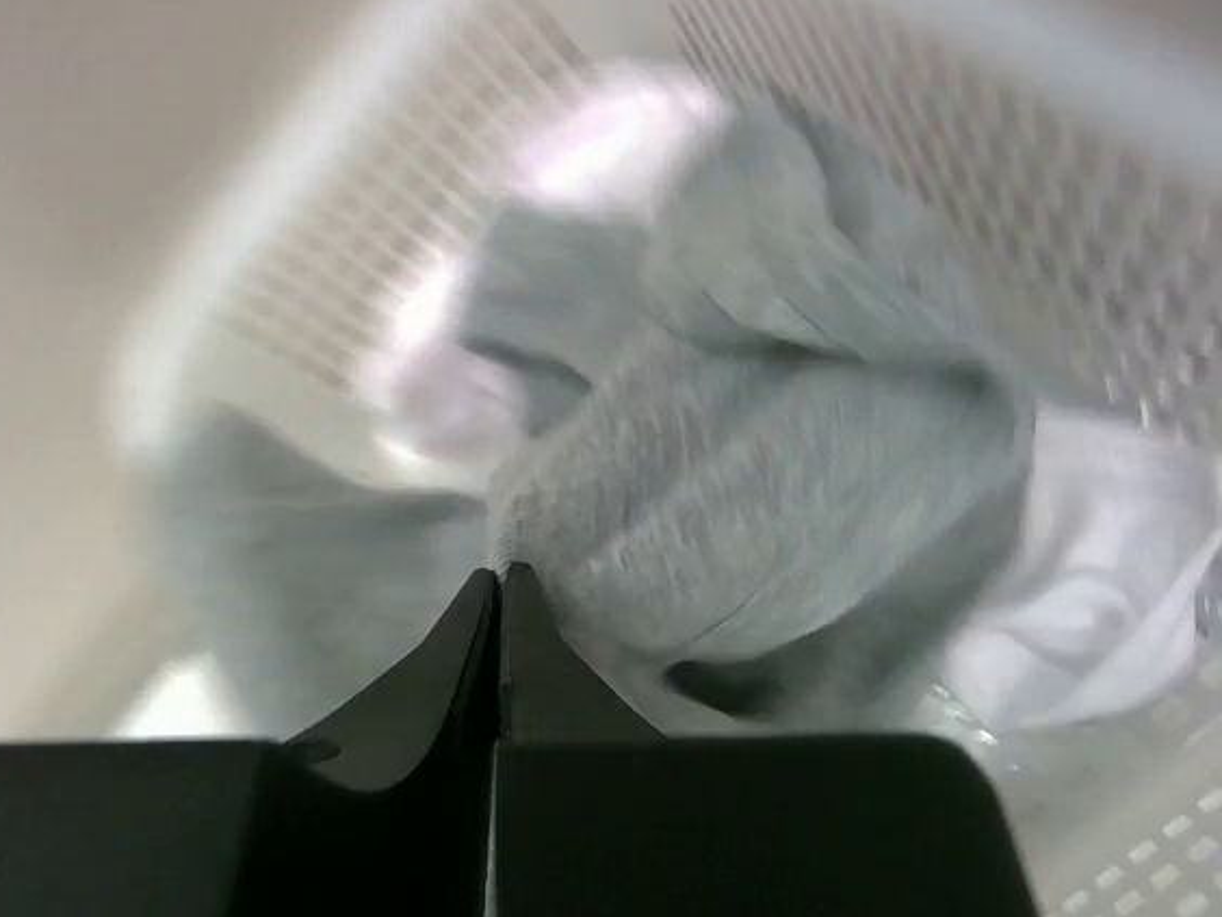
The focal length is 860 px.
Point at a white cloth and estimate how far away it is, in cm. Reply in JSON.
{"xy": [1084, 631], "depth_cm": 23.8}
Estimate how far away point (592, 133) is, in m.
0.326
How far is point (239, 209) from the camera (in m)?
0.305
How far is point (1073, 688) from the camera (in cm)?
23.9
